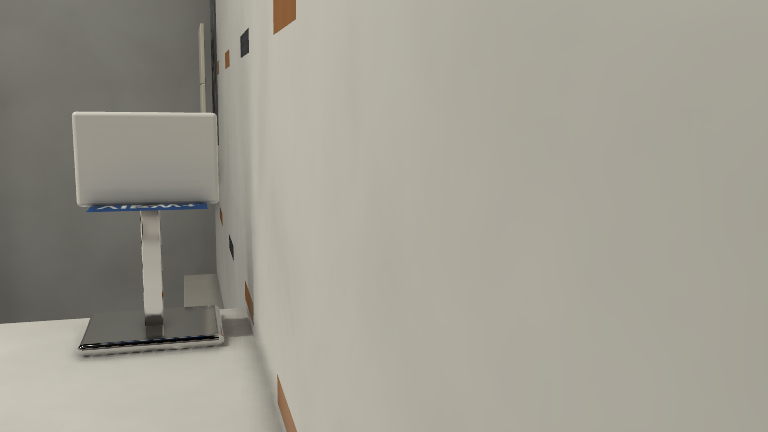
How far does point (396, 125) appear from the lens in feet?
1.140

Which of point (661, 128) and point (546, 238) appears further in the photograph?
point (546, 238)

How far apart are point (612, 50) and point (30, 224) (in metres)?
2.875

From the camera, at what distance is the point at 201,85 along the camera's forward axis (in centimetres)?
215.6

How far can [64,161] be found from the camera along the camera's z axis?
8.751ft

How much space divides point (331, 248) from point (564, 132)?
336 millimetres

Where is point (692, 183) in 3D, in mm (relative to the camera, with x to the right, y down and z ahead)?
(65, -7, 146)

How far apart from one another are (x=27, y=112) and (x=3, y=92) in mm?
105

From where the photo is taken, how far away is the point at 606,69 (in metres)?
0.174

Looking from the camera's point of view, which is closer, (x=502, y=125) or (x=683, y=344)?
(x=683, y=344)

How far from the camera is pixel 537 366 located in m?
0.214

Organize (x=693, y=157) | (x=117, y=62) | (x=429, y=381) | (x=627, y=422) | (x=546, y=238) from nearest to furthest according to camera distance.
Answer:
(x=693, y=157)
(x=627, y=422)
(x=546, y=238)
(x=429, y=381)
(x=117, y=62)

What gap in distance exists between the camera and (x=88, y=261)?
2.750 m

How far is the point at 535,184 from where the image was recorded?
0.693ft

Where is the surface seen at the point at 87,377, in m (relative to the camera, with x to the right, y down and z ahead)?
(-0.421, 0.229, 0.982)

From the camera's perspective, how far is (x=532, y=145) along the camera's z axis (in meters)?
0.212

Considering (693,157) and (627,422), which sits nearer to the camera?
(693,157)

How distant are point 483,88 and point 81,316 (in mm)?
2857

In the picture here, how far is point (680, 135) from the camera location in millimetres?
149

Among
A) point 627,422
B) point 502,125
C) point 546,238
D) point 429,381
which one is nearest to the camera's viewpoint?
point 627,422

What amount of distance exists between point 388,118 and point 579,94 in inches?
7.18

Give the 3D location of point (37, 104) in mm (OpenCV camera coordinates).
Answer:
(-1307, -421, 2610)

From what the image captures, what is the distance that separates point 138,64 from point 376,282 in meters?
2.557
